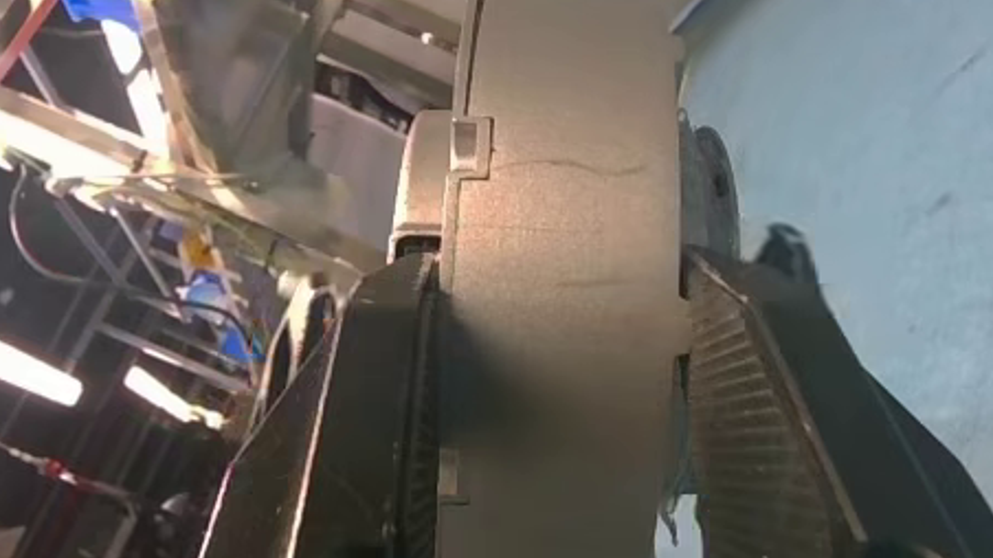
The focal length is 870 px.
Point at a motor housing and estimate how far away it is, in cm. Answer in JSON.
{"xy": [561, 308], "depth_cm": 9.1}
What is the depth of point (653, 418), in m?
0.090
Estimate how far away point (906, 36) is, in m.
0.411
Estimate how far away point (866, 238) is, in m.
0.368
